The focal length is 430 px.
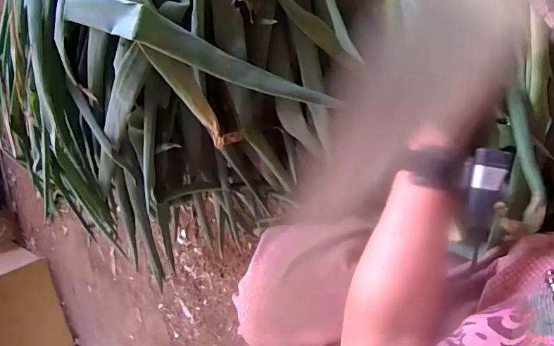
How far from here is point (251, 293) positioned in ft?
1.49

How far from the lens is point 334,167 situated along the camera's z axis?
2.050ft

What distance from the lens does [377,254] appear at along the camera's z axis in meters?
0.35

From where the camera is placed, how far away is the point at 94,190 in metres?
0.61

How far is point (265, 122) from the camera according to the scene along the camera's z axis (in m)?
0.60

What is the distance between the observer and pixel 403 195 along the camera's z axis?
35.8 cm

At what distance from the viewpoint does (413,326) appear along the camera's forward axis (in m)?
0.34

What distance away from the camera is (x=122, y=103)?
511mm

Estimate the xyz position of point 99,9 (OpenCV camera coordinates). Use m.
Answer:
(-0.231, -0.178, 0.475)

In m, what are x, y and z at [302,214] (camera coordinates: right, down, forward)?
(0.040, 0.065, 0.697)

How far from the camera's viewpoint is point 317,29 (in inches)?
20.51
